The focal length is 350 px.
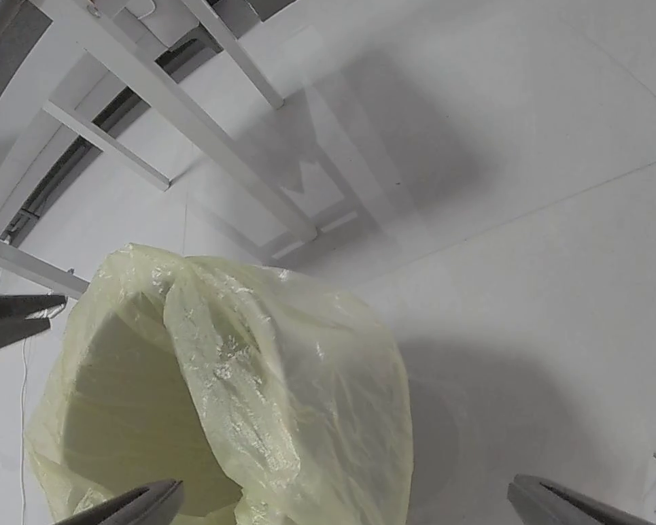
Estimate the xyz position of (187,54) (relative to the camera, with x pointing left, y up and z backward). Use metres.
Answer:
(0.521, 0.786, -1.196)

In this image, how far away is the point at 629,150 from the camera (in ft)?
1.087

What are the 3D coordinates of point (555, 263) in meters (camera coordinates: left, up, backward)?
(-0.235, 0.004, -0.326)

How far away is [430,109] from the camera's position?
1.669 feet

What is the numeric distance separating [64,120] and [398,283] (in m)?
0.722

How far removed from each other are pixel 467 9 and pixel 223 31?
46.0 centimetres

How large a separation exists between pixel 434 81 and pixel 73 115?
686 mm

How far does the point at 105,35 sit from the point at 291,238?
0.348 meters

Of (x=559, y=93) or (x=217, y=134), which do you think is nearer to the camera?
(x=217, y=134)

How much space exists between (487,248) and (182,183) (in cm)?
68.1

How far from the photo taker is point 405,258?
416 mm

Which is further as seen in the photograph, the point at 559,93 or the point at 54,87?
the point at 559,93

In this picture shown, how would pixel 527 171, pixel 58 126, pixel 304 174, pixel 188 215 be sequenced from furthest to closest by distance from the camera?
pixel 58 126
pixel 188 215
pixel 304 174
pixel 527 171

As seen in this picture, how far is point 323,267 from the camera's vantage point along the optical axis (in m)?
0.470

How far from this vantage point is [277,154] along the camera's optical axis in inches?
25.25

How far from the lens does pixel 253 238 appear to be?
569 millimetres

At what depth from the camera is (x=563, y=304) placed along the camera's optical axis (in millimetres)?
305

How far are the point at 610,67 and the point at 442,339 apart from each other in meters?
0.466

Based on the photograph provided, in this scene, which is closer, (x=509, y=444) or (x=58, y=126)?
(x=509, y=444)

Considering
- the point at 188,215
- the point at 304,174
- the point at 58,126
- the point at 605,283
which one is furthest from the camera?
the point at 58,126

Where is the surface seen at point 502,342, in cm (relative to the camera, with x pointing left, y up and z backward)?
(-17.3, -7.6, -32.0)

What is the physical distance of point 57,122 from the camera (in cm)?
108.6

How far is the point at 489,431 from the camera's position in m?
0.289
